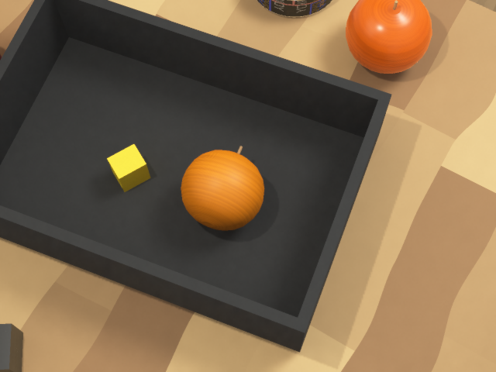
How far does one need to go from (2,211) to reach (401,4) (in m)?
0.358

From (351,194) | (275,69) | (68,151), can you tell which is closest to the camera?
(351,194)

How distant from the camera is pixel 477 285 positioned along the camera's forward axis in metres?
0.666

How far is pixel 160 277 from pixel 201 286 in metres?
0.030

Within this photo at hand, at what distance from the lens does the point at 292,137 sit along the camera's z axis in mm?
713

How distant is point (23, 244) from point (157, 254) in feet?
0.358

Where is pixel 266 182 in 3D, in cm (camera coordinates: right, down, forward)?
(1.5, -0.3, 69.8)

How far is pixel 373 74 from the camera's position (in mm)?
738

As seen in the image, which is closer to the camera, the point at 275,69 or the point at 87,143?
the point at 275,69

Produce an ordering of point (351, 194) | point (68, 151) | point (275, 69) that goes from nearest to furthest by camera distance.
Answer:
point (351, 194)
point (275, 69)
point (68, 151)

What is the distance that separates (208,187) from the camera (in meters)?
0.629

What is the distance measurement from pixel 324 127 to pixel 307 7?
113 millimetres

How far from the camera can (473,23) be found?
75.6cm

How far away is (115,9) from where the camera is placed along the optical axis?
0.677 meters

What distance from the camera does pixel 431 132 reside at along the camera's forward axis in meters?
0.716

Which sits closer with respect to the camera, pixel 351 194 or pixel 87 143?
pixel 351 194

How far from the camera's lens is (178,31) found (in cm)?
66.9

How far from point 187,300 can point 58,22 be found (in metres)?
0.273

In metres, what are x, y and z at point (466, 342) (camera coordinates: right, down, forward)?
(0.171, 0.122, 0.650)

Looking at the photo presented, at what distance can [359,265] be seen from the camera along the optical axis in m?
0.674

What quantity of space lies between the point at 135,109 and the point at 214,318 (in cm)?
19.8

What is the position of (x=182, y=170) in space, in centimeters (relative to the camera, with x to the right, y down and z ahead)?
(-5.5, -1.3, 70.3)

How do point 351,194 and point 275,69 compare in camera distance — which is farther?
point 275,69
